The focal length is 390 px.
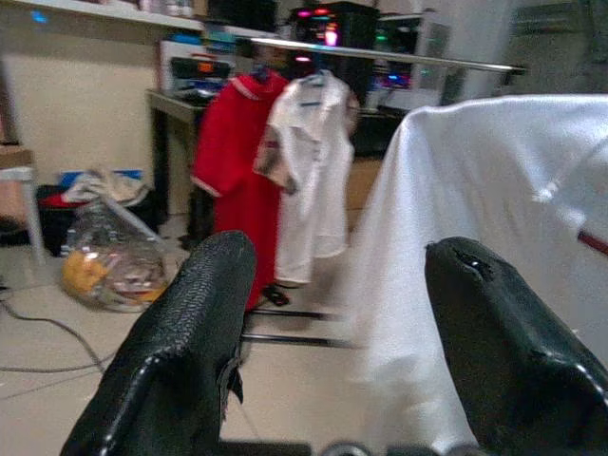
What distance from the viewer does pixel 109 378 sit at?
61 mm

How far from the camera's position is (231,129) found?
93.6 cm

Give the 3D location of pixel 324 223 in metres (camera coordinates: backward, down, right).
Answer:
(-1.173, -0.010, 0.048)

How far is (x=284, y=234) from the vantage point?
1.061 meters

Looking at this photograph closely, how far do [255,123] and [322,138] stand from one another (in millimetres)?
191

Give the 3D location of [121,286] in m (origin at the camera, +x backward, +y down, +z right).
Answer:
(-1.254, 0.192, -0.606)

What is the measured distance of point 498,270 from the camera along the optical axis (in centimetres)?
7.8

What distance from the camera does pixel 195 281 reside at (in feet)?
0.234

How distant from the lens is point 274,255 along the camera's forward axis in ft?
3.635

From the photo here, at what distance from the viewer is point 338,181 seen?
113.7 cm

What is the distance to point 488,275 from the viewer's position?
0.251 feet

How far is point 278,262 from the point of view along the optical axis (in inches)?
43.39

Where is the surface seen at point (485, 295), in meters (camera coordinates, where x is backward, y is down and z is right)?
(-0.072, 0.013, 0.033)

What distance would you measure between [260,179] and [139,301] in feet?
2.109

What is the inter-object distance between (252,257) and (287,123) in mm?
857
